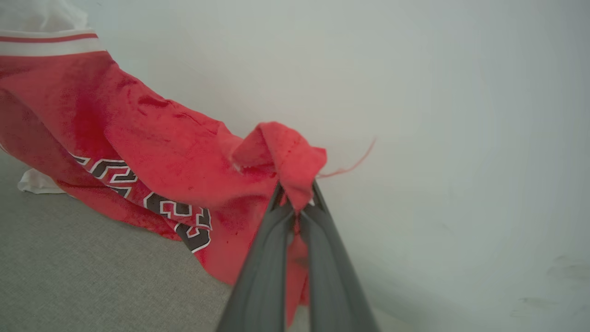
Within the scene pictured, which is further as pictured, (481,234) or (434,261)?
(434,261)

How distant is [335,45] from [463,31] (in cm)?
12.6

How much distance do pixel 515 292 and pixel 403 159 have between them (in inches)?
11.28

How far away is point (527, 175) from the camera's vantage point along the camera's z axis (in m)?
0.247

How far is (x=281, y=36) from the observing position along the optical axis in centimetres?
27.0

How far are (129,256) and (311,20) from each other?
0.329m

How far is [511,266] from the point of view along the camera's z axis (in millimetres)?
308

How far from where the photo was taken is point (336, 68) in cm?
26.7

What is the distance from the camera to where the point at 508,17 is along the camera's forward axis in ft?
0.645

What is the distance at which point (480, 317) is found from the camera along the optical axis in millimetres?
372

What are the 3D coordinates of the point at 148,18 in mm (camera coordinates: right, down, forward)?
(-211, -211, 319)

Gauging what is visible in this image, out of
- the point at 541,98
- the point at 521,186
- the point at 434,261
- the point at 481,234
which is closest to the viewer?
the point at 541,98

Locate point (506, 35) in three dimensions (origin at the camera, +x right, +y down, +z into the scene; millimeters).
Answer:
(201, -121, 202)

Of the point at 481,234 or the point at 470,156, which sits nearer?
the point at 470,156

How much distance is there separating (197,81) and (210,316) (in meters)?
0.309

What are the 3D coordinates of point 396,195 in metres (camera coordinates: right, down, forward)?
(0.146, 0.046, 0.319)

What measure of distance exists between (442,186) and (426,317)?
29.6 centimetres

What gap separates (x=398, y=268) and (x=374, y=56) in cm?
34.0

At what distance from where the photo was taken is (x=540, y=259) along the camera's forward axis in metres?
0.287

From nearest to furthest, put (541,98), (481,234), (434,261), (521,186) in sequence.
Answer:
(541,98) < (521,186) < (481,234) < (434,261)

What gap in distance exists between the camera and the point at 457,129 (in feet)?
0.826

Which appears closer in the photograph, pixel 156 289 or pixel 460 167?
pixel 156 289

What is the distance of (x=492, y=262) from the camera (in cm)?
31.6
